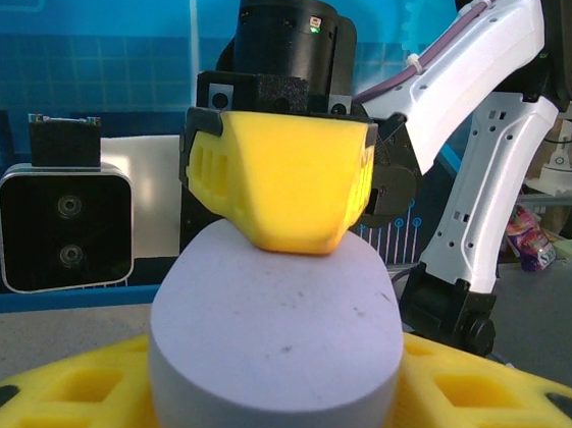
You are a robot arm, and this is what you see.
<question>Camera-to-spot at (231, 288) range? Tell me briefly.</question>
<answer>About 0.063 m from the camera.</answer>
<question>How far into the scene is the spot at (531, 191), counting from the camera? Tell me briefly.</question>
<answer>It's roughly 1.203 m from the lens.</answer>
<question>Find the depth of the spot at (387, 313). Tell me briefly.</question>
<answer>Close to 0.063 m.</answer>
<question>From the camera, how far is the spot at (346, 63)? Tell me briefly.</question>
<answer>The camera is 0.246 m from the spot at (346, 63).</answer>
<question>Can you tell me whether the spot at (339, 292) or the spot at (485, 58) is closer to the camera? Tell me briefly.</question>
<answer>the spot at (339, 292)</answer>
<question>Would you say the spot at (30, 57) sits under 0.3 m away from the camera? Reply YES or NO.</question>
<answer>NO</answer>
